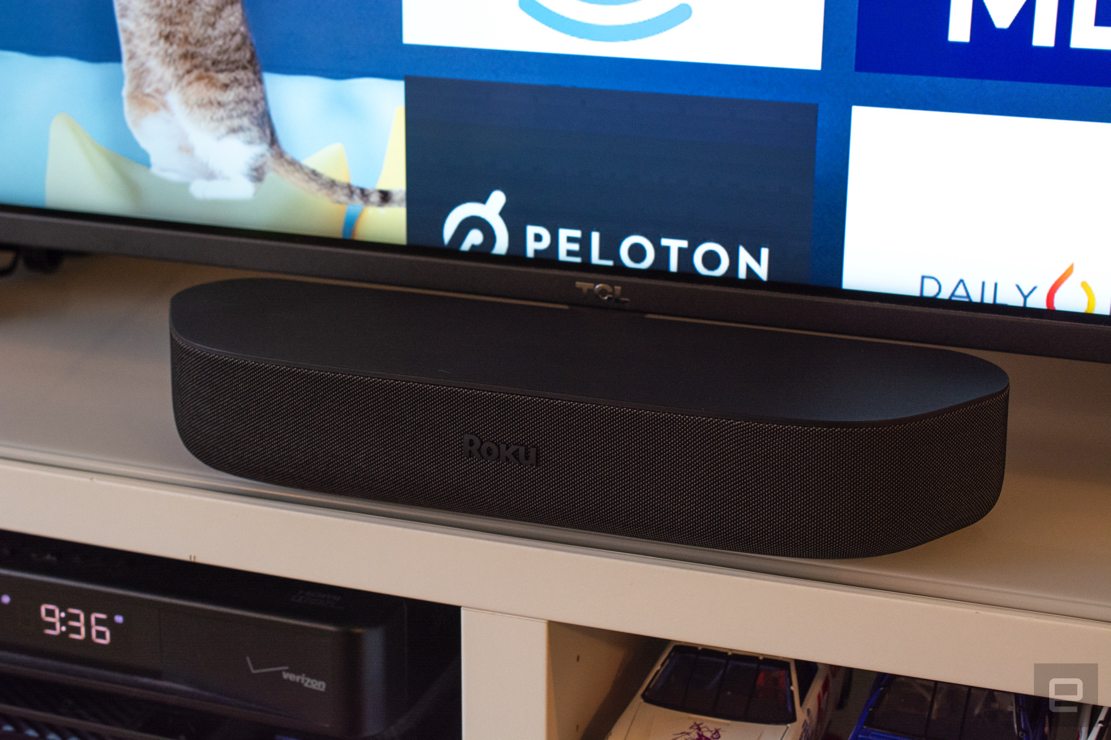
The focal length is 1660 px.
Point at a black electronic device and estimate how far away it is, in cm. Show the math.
Position in the image: (590, 419)
Endpoints: (177, 373), (1003, 466)
Apparent span = √((1003 - 177)² + (466 - 373)²) = 831 px
True span ≈ 35.0 cm
Distance = focal length × true span / apparent span = 1660 × 35.0 / 831 = 69.9 cm
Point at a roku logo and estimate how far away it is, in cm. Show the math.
Position in the image: (498, 452)
Endpoints: (463, 445), (536, 458)
Apparent span = √((536 - 463)² + (458 - 445)²) = 74 px
True span ≈ 3.1 cm
Distance = focal length × true span / apparent span = 1660 × 3.1 / 74 = 69.5 cm
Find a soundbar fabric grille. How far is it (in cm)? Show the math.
Position in the image: (599, 463)
Endpoints: (179, 416), (992, 496)
Apparent span = √((992 - 179)² + (496 - 416)²) = 817 px
True span ≈ 33.6 cm
Distance = focal length × true span / apparent span = 1660 × 33.6 / 817 = 68.3 cm
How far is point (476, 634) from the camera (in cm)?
71.0
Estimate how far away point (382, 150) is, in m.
0.803
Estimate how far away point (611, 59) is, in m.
0.757
